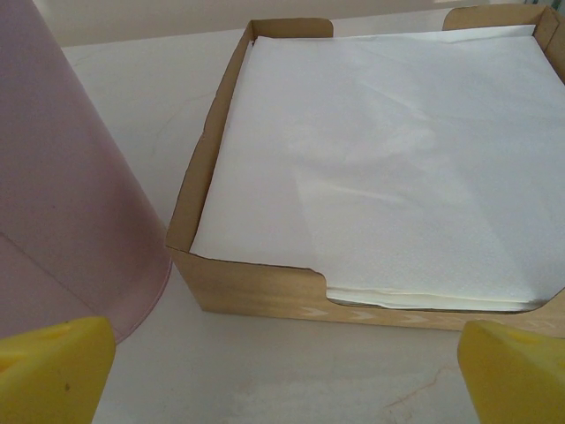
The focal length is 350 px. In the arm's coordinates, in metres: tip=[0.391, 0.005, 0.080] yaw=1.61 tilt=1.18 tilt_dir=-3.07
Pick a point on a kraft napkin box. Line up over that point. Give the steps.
Kraft napkin box: pixel (265, 291)
Spot straight below the gripper: (296, 397)
Offset right in the picture ≈ -0.010 m
Offset up in the picture ≈ 0.032 m
Picture right, in the arm's axes = (cos(yaw), sin(yaw)) = (cos(1.61), sin(1.61)) = (-0.039, 0.999)
Picture up, in the arm's axes = (-sin(yaw), cos(yaw)) = (-0.999, -0.039)
Move = offset right · picture right + offset up · picture up = -0.010 · (-0.039, 0.999) + 0.032 · (-0.999, -0.039) = (-0.032, -0.011) m
Goal = tip + move = (0.391, 0.005) + (-0.032, -0.011) = (0.359, -0.006) m
Distance to move = √((-0.032)² + (-0.011)²) = 0.034 m
Lined up before the move (within 0.02 m)? 0.034 ≥ 0.02, so no
